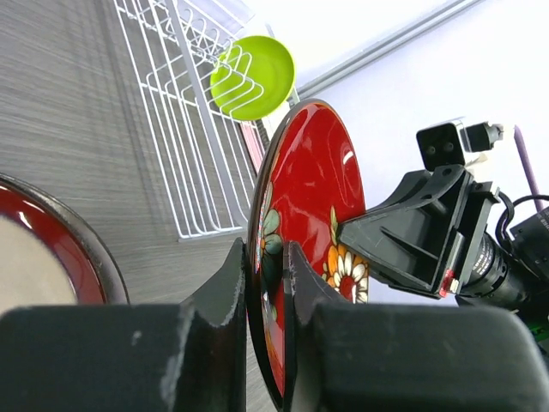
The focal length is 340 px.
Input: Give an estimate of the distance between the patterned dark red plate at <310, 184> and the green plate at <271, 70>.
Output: about 420 mm
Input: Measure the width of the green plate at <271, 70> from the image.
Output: about 146 mm
